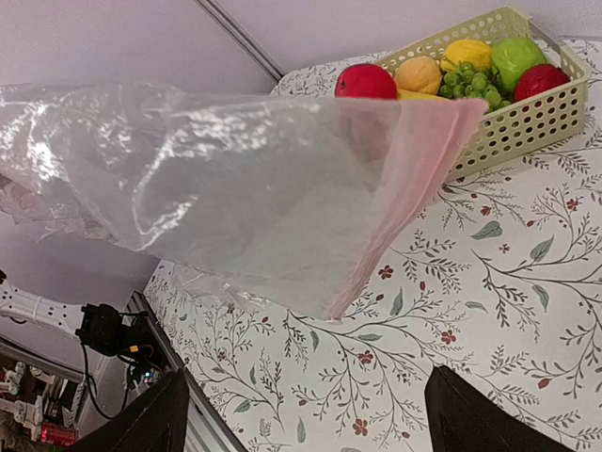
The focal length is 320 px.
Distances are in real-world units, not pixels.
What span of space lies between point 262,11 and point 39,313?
32.02 inches

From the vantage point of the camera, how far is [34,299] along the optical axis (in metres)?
0.436

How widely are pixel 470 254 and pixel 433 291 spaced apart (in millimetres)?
53

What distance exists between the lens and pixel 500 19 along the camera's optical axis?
325 millimetres

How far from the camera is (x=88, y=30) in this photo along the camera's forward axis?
1.753ft

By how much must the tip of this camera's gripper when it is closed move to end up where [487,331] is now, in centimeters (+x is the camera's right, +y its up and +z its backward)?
(16.5, -4.4, -15.1)

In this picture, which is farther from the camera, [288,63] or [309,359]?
[288,63]

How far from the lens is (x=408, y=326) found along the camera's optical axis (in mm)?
298

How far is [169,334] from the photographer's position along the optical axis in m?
0.549

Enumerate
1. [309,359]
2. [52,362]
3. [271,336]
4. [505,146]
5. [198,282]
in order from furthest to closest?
[52,362], [198,282], [271,336], [309,359], [505,146]

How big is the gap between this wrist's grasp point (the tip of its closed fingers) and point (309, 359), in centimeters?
27.5

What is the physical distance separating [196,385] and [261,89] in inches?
30.77

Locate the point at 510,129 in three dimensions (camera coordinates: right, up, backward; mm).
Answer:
(210, 96, -268)

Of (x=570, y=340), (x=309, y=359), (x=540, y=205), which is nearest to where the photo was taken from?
(x=570, y=340)

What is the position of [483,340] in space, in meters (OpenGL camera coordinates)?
(0.162, -0.104, -0.243)

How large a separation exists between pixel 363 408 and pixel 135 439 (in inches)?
10.75

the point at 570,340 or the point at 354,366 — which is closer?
the point at 570,340

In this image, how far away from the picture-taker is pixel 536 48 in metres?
0.272

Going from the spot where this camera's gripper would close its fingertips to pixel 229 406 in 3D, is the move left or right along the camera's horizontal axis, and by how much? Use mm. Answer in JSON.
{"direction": "left", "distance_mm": 101}

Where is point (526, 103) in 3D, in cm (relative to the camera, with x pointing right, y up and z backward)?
(20.9, 11.3, -23.4)

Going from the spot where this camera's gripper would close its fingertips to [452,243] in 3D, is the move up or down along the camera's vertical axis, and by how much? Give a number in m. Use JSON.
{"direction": "up", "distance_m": 0.033}

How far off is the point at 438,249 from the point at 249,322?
0.275 m

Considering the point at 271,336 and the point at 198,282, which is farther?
the point at 198,282

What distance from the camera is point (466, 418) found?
0.221 ft

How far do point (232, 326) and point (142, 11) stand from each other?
754 millimetres

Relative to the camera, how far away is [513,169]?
30.1 centimetres

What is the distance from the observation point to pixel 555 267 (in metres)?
0.228
